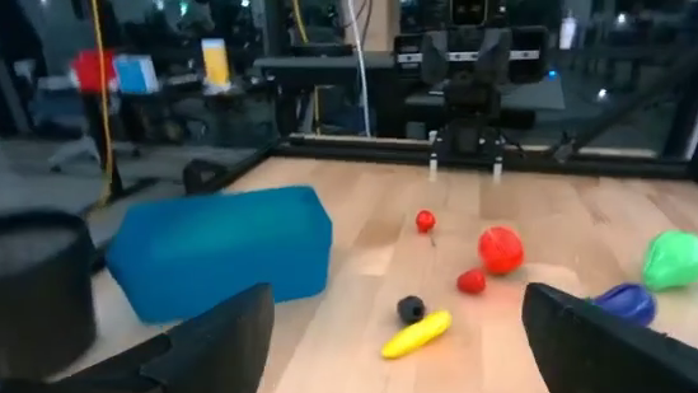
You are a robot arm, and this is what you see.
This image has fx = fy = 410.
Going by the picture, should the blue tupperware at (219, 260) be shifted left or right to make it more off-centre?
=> Left
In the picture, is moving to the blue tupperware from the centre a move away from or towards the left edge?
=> Towards
